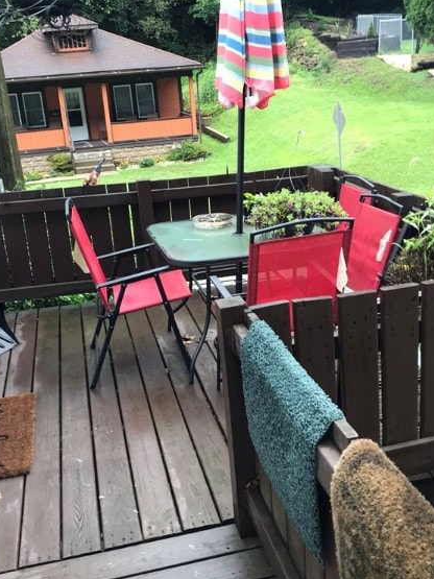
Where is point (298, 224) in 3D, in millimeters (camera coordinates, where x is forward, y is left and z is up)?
(3550, -494, 390)

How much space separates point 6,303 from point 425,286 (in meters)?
3.72

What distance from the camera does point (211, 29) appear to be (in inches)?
1195

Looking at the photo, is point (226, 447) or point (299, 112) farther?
point (299, 112)

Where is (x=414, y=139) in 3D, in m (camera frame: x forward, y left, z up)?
(18.34, -6.16, 4.68)

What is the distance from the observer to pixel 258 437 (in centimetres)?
187

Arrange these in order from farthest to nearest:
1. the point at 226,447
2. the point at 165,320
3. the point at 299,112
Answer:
the point at 299,112
the point at 165,320
the point at 226,447

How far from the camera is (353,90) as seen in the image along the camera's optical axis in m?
24.9

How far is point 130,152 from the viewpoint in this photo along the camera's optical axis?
21629 mm

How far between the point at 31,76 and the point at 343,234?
2014 cm

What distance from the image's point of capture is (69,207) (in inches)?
149

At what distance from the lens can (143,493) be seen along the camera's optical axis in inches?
99.9

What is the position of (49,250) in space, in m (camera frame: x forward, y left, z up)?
(4.71, 1.34, 0.31)

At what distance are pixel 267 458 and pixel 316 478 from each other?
0.39 meters

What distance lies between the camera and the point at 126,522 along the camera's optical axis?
2374mm

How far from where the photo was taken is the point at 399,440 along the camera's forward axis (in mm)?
2304

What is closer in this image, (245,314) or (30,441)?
(245,314)

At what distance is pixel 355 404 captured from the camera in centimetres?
219

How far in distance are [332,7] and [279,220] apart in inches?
1409

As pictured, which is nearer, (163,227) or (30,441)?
(30,441)

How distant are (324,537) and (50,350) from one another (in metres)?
2.95

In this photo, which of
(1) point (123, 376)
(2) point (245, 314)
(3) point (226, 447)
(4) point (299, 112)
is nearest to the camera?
(2) point (245, 314)

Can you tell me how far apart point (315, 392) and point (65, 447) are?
72.2 inches
